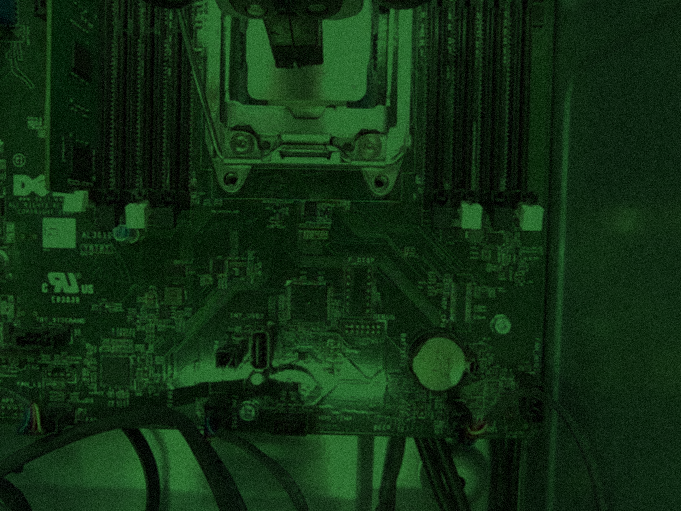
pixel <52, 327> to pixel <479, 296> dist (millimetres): 163
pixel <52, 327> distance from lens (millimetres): 180
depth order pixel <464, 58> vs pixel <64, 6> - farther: pixel <464, 58>
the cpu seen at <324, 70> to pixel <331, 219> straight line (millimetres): 53
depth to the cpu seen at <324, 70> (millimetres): 167
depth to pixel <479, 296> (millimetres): 182
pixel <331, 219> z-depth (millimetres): 179
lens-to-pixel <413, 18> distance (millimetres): 173
